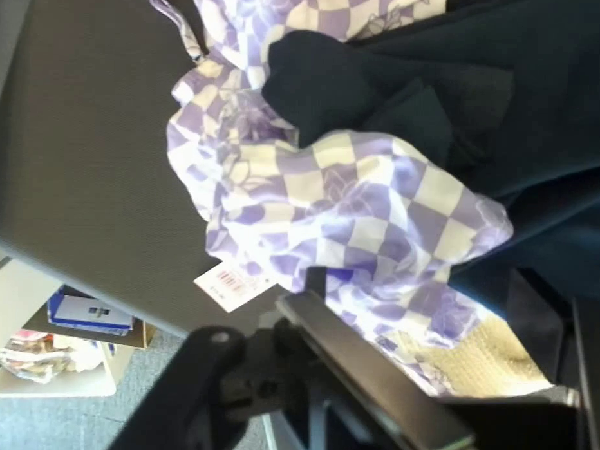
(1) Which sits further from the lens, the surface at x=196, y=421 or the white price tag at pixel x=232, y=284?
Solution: white price tag at pixel x=232, y=284
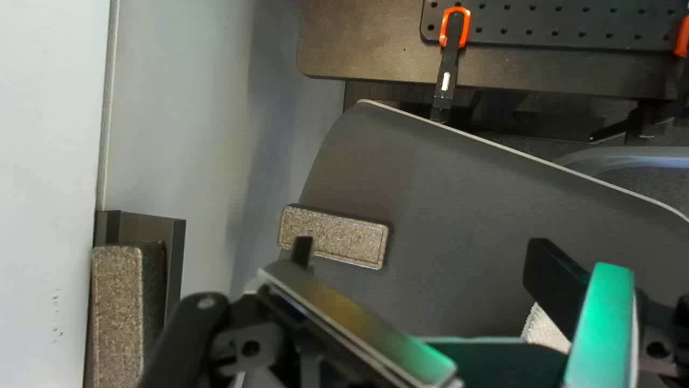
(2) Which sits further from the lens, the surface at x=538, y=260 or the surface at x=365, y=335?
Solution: surface at x=538, y=260
